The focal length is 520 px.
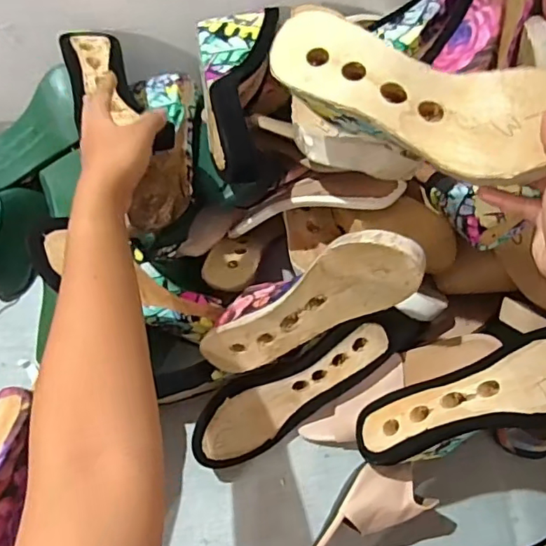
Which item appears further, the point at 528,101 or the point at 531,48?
the point at 531,48

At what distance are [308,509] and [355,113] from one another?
40.1 centimetres

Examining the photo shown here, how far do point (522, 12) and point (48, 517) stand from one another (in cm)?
55.8

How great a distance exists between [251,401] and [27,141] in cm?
43.6

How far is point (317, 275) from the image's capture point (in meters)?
0.48

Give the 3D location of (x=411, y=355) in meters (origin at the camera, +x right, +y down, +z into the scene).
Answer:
(0.149, 0.091, 0.540)

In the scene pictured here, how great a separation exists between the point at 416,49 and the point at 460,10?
5.7 centimetres

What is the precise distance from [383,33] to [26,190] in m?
0.49

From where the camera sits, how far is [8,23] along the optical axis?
662 mm

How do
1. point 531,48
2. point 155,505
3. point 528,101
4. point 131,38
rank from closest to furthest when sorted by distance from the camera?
1. point 155,505
2. point 528,101
3. point 531,48
4. point 131,38

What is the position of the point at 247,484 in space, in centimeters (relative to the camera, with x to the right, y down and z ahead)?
(-2.7, 23.8, 55.9)

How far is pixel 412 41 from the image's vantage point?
1.817ft

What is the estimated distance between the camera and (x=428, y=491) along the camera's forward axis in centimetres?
54.0

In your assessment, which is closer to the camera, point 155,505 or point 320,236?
point 155,505

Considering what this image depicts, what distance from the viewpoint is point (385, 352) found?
0.53 meters

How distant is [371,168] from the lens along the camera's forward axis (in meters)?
0.46

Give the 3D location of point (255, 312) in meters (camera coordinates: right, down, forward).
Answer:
(-0.015, 0.041, 0.502)

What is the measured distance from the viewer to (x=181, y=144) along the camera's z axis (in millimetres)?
610

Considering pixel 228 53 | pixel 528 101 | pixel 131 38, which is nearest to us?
pixel 528 101

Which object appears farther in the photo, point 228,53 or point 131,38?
point 131,38

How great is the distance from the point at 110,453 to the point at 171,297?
269 mm

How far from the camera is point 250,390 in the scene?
0.55m

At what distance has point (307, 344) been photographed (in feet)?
1.74
